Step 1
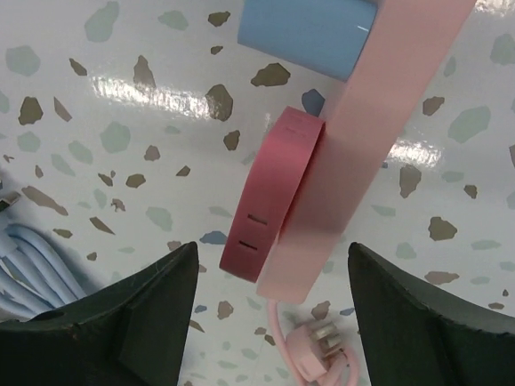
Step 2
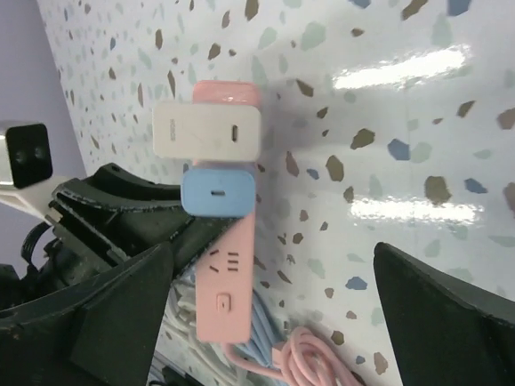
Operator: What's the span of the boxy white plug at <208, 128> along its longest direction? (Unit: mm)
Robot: 57 mm.
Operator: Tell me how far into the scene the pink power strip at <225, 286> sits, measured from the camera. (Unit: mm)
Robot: It's roughly 265 mm from the lens.
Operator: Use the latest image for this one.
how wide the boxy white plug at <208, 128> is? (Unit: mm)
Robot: About 30 mm, judging by the image.
